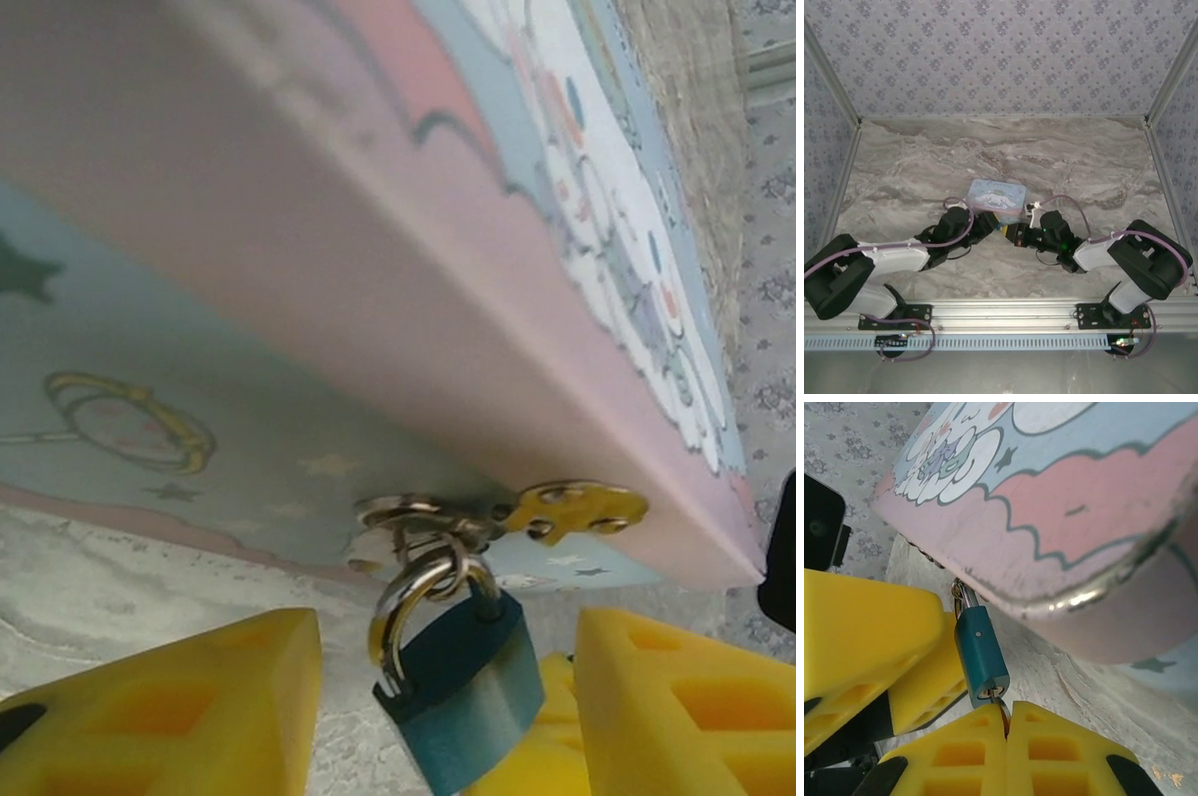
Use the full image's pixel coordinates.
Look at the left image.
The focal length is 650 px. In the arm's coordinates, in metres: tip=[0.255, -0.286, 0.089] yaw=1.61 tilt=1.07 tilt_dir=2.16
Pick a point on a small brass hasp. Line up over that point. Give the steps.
Small brass hasp: at (570, 503)
Going straight down, the gripper lands at: (447, 643)
Error right in the picture ≈ 0.003 m
Error up in the picture ≈ 0.021 m
Picture right, in the arm's axes = (cos(yaw), sin(yaw)) = (cos(1.61), sin(1.61)) = (-0.039, 0.999)
Picture up, in the arm's axes = (-sin(yaw), cos(yaw)) = (-0.999, -0.039)
Move = error right * picture right + error up * picture up = 0.003 * (-0.039, 0.999) + 0.021 * (-0.999, -0.039) = (-0.021, 0.002) m
New position = tip + move = (0.255, -0.286) + (-0.021, 0.002) = (0.234, -0.284) m
Length of the move = sqrt((-0.021)^2 + 0.002^2) = 0.021 m
Lined up already (within 0.02 m)? 0.021 >= 0.02, so no
